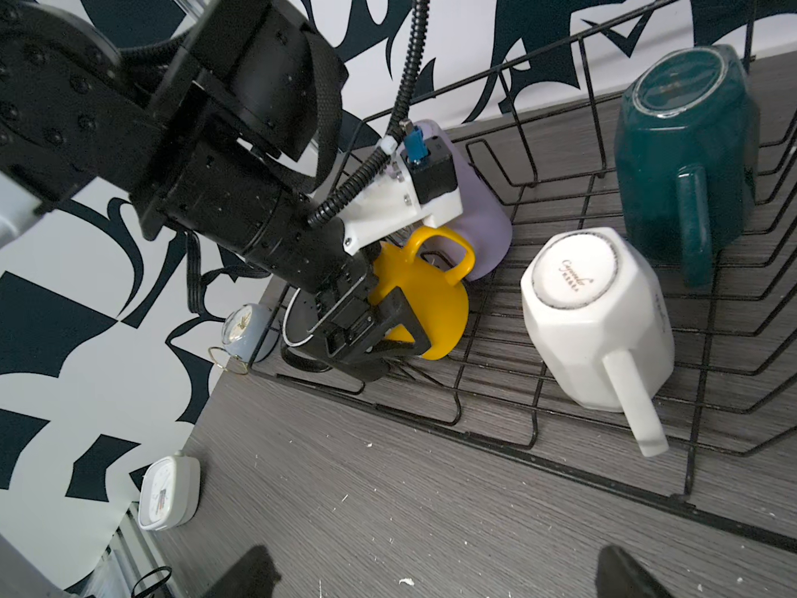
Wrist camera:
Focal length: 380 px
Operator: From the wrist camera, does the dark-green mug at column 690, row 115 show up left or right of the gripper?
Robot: The dark-green mug at column 690, row 115? right.
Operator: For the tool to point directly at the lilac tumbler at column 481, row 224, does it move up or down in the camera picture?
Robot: Up, toward the lilac tumbler at column 481, row 224.
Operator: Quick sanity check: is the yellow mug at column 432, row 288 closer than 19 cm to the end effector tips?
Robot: No.
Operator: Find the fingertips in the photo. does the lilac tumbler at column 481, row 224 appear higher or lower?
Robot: The lilac tumbler at column 481, row 224 is higher in the photo.
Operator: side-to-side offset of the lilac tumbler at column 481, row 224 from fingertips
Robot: Close to 4.6 cm right.
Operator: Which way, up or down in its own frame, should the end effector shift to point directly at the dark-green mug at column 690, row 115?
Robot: In the gripper's own frame, the vertical direction toward the dark-green mug at column 690, row 115 is up.
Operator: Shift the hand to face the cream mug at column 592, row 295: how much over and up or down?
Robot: 8.4 cm right and 2.0 cm up in the gripper's own frame.
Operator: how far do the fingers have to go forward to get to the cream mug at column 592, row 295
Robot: I'd say 12.6 cm.
